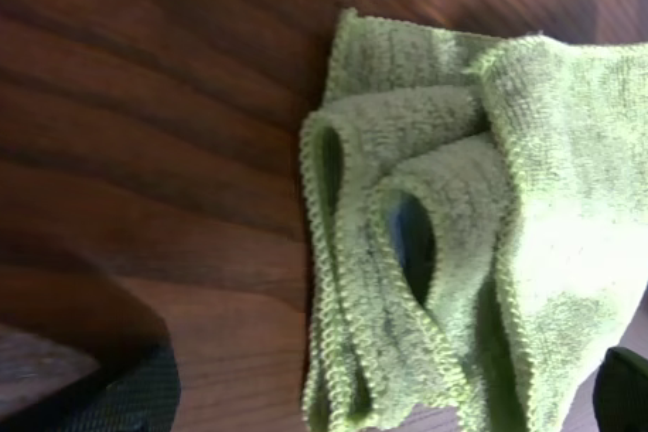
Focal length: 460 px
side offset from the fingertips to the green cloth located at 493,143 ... right by 3.0 cm
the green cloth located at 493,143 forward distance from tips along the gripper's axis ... 4.3 cm
